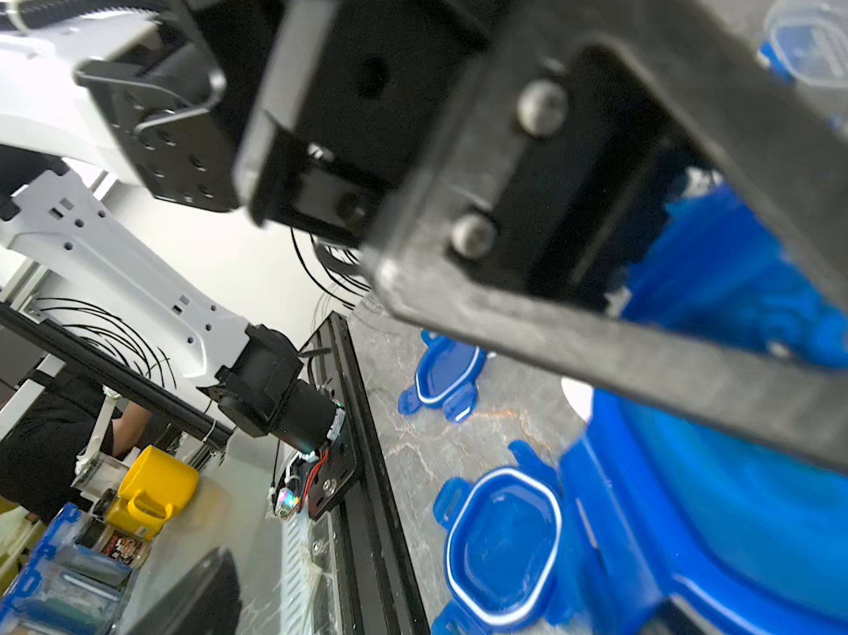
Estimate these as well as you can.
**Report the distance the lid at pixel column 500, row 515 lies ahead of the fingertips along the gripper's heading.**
Something like 0.132 m.

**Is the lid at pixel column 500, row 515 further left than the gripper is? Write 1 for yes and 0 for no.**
0

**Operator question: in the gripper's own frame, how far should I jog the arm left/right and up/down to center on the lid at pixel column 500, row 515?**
You'd move 0.052 m to the right and 0.140 m down.

